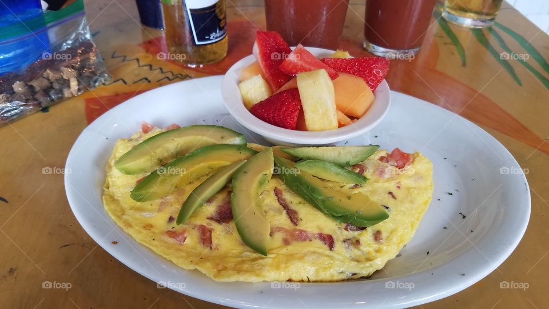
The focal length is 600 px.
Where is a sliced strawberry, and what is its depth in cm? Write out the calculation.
Position in the image: (361, 68)
Edge pixels: (322, 60), (386, 72)
Size in the image = √((386 − 322)² + (72 − 60)²) = 65 px
Physical size ≈ 4.9 cm
Distance from the camera = focal length × physical size / size in the image = 600 × 4.9 / 65 = 45.2 cm
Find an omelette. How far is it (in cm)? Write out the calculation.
Position in the image: (286, 218)
Edge pixels: (116, 222), (418, 222)
Size in the image = 418 − 116 = 302 px
Physical size ≈ 18.4 cm
Distance from the camera = focal length × physical size / size in the image = 600 × 18.4 / 302 = 36.6 cm
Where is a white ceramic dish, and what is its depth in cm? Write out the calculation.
Position in the image: (295, 135)
Edge pixels: (223, 100), (380, 121)
Size in the image = √((380 − 223)² + (121 − 100)²) = 158 px
Physical size ≈ 11.2 cm
Distance from the camera = focal length × physical size / size in the image = 600 × 11.2 / 158 = 42.5 cm
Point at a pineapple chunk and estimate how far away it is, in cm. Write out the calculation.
Position in the image: (317, 100)
Edge pixels: (311, 71), (324, 129)
Size in the image = √((324 − 311)² + (129 − 71)²) = 59 px
Physical size ≈ 4.1 cm
Distance from the camera = focal length × physical size / size in the image = 600 × 4.1 / 59 = 41.7 cm
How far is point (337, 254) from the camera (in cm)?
35.3
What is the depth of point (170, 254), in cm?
34.5
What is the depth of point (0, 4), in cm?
45.7
